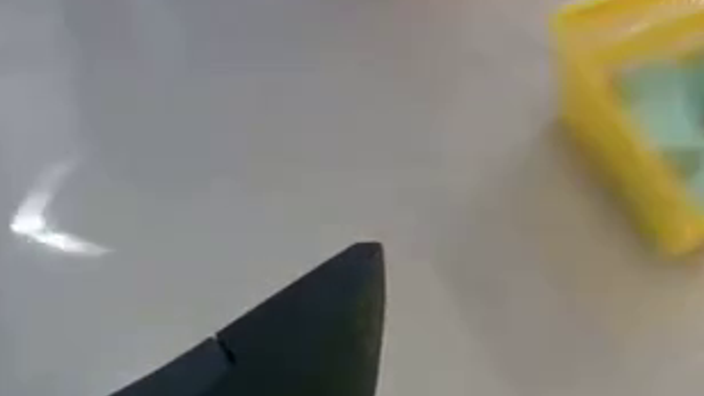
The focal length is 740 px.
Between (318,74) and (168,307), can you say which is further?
(318,74)

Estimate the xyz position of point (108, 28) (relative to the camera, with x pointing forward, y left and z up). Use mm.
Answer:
(367, 110, 79)

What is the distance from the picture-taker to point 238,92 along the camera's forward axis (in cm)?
34.7

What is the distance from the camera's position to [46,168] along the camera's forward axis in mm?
327

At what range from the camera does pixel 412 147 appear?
0.329 meters

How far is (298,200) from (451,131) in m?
0.074

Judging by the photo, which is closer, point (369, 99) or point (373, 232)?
point (373, 232)

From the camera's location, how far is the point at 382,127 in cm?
33.5

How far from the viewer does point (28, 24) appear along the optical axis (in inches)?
14.54

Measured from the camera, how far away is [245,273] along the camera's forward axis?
299mm

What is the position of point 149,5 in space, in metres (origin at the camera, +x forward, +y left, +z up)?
(0.376, 0.095, 0.093)

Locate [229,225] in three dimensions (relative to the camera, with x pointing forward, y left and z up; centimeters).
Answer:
(31.0, 4.6, -1.0)

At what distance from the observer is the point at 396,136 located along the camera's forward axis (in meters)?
0.333

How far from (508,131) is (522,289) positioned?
0.257ft

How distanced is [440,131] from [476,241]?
0.057m

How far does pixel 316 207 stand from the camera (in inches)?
12.35

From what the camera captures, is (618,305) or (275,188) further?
(275,188)

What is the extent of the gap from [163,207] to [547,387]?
0.166 m

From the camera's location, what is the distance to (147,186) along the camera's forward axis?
0.321 m

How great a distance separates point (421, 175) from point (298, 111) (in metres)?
0.064
